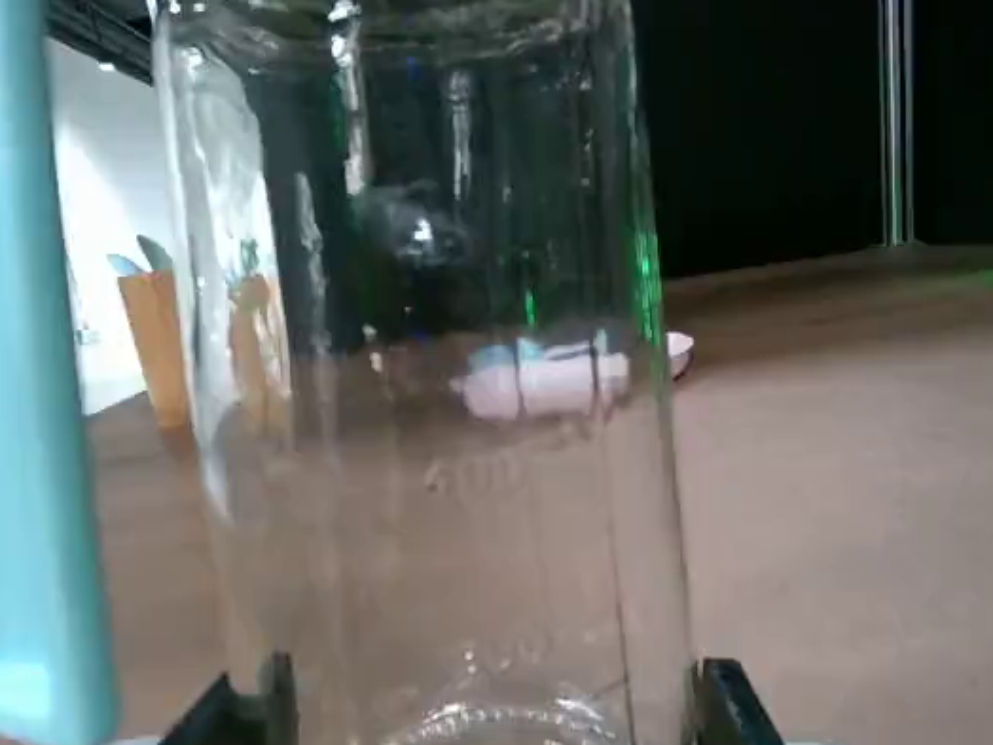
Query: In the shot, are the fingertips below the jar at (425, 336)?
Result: yes
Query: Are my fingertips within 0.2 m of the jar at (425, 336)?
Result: yes
